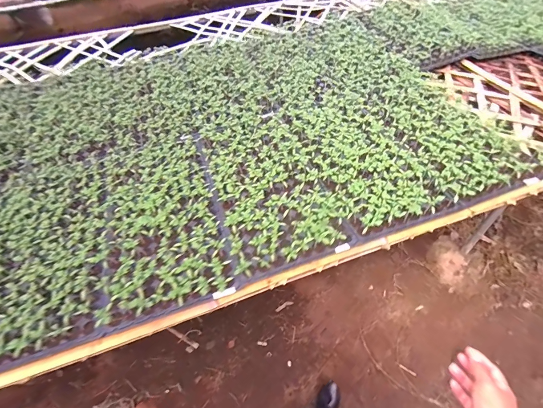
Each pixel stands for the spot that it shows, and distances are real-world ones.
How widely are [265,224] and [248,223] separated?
40 millimetres

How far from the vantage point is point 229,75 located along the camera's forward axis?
1164 millimetres

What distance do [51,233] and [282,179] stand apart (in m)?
0.595

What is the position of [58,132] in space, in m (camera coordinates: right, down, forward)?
(-0.697, -0.232, 0.954)

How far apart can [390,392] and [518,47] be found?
5.109ft

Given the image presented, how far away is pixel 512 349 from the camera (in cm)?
124.0

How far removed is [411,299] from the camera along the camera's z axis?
4.564 feet

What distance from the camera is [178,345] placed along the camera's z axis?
131.4 cm

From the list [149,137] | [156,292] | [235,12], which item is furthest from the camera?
[235,12]

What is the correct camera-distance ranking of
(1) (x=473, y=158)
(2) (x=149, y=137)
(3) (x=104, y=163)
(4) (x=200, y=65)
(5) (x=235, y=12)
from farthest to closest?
(5) (x=235, y=12)
(4) (x=200, y=65)
(2) (x=149, y=137)
(3) (x=104, y=163)
(1) (x=473, y=158)

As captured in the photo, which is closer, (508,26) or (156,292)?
(156,292)

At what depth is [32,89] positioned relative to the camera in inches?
43.59

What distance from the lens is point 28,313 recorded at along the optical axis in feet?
1.896

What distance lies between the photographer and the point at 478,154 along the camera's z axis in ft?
2.601

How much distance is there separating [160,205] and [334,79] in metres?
0.793

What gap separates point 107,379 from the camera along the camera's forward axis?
121.1 centimetres

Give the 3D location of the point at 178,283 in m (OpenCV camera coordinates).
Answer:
(-0.195, 0.165, 0.611)

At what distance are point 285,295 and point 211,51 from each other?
117.3 cm

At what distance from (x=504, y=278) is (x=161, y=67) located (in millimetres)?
1827

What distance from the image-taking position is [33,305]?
0.592 meters

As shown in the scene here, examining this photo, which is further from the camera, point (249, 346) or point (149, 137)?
point (249, 346)

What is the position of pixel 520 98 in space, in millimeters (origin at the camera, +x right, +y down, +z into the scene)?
(900, -380, 1052)
